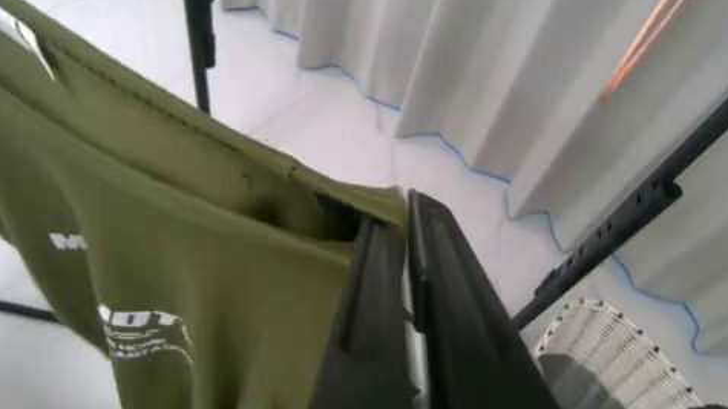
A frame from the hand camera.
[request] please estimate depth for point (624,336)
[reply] 79.0 centimetres
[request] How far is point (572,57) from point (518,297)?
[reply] 61.0 centimetres
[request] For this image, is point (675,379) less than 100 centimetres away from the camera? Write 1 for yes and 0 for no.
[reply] 1
